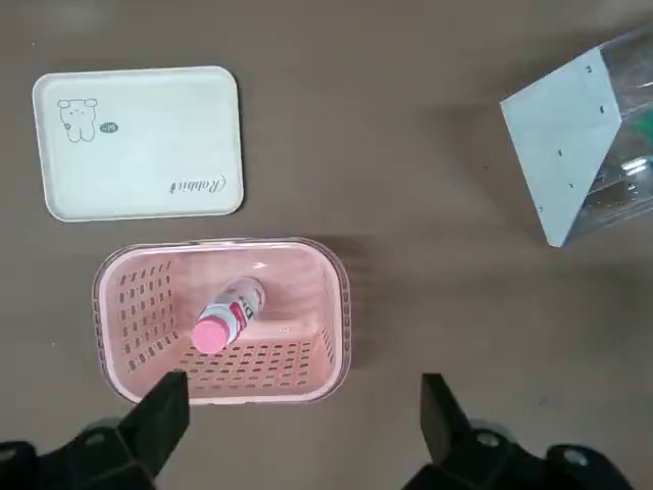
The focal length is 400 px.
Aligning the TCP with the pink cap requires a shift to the left.
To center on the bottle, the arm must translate left.
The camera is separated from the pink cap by 43.3cm.
